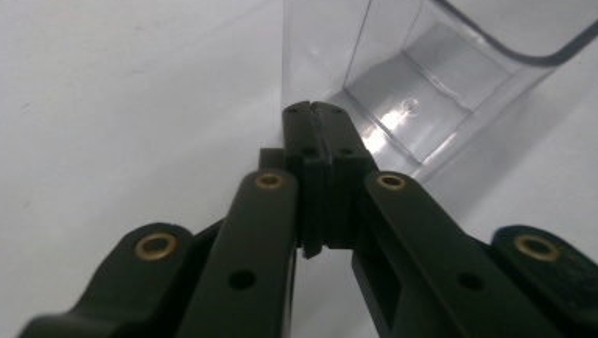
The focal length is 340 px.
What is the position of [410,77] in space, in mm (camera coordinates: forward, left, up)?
(176, -58, 48)

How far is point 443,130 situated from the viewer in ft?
0.54

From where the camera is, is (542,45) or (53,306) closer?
(53,306)

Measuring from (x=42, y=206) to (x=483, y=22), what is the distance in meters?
0.24

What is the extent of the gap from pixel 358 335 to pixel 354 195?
0.07 m

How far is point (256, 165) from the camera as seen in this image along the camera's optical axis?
148mm

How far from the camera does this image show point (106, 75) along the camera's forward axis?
161 mm

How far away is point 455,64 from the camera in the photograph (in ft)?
0.59

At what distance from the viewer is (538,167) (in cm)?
15.7

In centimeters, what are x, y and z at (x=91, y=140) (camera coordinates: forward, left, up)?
(14.7, 9.3, 1.3)

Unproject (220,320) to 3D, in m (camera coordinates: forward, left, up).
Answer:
(0.048, 0.011, -0.021)

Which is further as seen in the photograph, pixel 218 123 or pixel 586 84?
pixel 586 84

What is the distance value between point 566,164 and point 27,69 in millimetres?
261

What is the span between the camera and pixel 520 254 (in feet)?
0.21

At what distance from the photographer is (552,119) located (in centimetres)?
16.9

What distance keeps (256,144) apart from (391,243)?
0.10 metres

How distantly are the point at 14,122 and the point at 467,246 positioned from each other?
185mm

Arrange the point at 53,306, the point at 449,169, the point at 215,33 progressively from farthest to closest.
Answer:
the point at 215,33, the point at 449,169, the point at 53,306

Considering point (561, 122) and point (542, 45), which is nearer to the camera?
point (561, 122)

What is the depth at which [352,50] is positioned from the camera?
0.591 feet

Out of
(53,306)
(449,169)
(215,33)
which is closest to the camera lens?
(53,306)

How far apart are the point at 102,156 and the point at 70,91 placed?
41mm

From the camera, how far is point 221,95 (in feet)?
0.53
